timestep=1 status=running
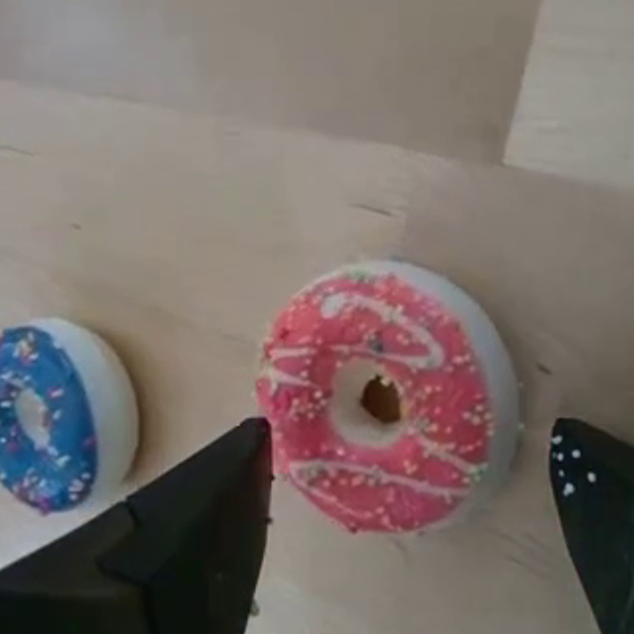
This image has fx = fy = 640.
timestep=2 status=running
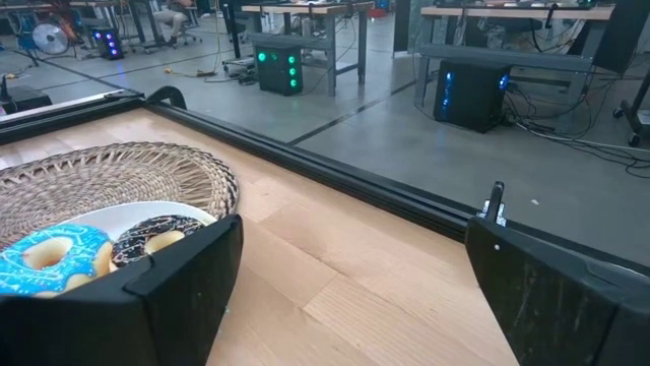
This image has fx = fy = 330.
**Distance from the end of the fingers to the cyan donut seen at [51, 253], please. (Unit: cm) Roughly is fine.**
Roughly 29 cm.

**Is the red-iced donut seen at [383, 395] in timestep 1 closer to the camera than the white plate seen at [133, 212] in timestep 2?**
Yes.

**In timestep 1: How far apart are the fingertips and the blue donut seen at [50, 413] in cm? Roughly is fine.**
Roughly 9 cm.

